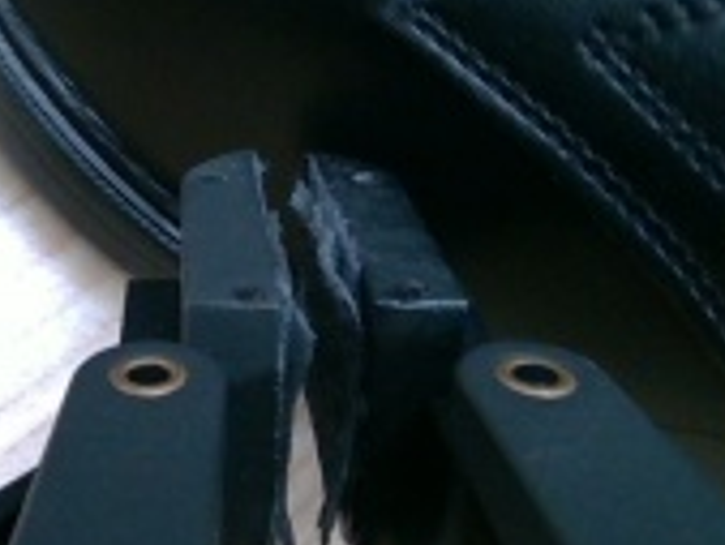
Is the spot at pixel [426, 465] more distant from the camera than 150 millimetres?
Nope.
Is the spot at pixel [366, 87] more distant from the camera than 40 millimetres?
Yep.
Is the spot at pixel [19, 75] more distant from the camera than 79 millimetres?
Yep.
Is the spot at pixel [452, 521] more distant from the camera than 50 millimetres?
Yep.
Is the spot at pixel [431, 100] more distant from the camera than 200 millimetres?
Nope.
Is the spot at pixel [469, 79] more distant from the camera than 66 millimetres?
Yep.
